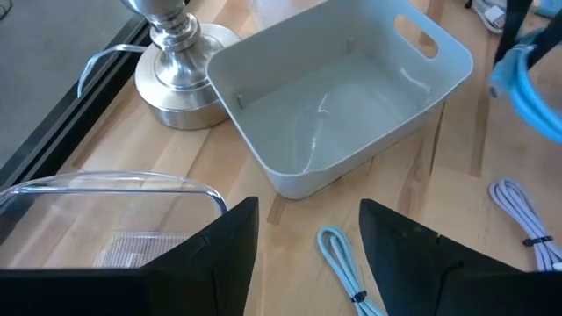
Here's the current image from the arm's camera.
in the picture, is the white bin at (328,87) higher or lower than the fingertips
higher
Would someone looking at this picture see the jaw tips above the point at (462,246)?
yes
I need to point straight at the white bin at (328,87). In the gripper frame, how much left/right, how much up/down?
right by 4.0 cm, up by 2.4 cm
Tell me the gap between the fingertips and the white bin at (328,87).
23.8 cm
